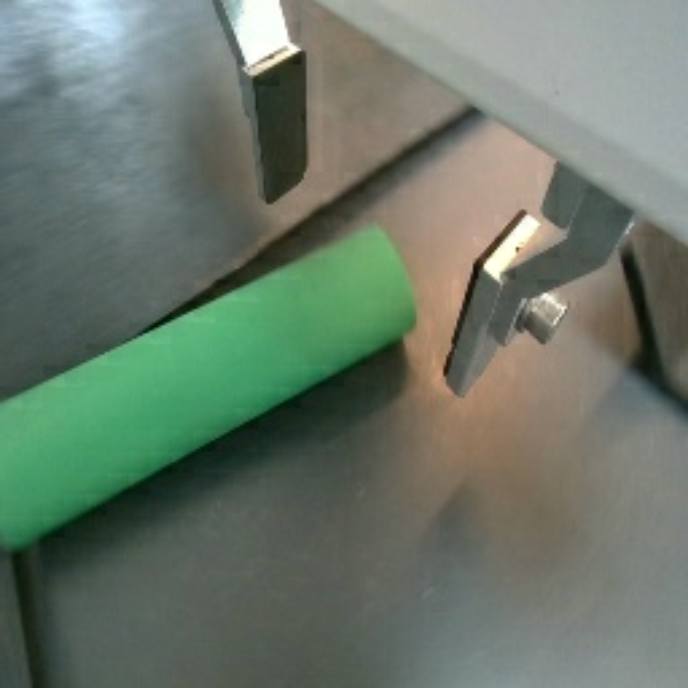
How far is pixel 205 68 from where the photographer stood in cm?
19.7

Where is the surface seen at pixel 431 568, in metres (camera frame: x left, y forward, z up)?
(-0.030, 0.131, -0.052)

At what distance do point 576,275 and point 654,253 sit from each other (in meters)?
0.089

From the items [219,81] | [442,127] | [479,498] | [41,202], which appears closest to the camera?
[479,498]

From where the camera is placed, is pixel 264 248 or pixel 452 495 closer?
pixel 452 495

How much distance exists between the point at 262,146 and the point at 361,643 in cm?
12.4

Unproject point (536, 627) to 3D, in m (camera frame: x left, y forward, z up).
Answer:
(-0.058, 0.120, -0.061)

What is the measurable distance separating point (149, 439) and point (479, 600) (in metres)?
0.111

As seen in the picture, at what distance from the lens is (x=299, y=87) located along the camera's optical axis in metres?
0.146

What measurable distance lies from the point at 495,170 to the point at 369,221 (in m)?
0.079

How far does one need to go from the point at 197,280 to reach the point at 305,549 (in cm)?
10.3

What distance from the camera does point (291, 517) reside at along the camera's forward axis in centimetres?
14.3

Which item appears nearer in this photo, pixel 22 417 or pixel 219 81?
pixel 22 417

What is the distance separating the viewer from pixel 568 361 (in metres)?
0.167

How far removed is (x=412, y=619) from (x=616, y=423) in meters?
0.093

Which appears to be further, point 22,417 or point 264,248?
point 264,248

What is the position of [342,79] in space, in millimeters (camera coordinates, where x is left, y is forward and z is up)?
(-3, 224, 108)

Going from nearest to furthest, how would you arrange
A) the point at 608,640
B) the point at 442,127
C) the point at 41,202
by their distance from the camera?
1. the point at 608,640
2. the point at 41,202
3. the point at 442,127

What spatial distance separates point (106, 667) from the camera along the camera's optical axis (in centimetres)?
12.4

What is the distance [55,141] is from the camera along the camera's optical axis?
0.566 ft

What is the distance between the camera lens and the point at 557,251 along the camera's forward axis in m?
0.085

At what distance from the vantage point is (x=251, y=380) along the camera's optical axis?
14.7 centimetres

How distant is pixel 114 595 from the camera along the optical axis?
0.135 meters
